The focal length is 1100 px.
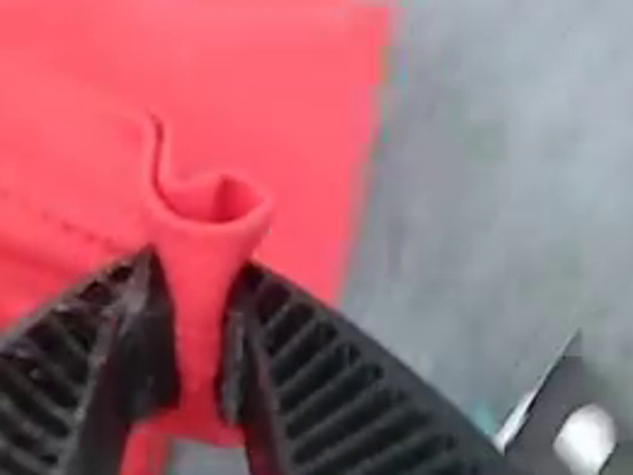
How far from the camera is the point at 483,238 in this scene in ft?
0.88

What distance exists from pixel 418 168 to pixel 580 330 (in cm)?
5.6

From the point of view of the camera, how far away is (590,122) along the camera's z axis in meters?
0.28

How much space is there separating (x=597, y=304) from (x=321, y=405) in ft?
0.60

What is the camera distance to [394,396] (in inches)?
4.21

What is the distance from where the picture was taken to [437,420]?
4.04 inches

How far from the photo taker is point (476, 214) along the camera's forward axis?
26.8 centimetres

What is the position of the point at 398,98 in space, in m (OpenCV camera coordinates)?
(0.020, -0.033, 0.263)

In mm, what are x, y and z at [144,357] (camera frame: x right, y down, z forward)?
(-19, 13, 125)

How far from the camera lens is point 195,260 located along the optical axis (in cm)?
13.0

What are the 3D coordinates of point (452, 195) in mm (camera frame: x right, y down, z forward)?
(32, -10, 266)

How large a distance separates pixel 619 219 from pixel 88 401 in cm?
20.0

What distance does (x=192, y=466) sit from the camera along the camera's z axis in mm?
247

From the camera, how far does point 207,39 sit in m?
0.23

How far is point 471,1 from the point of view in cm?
26.8

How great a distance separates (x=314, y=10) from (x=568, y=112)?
0.07 metres
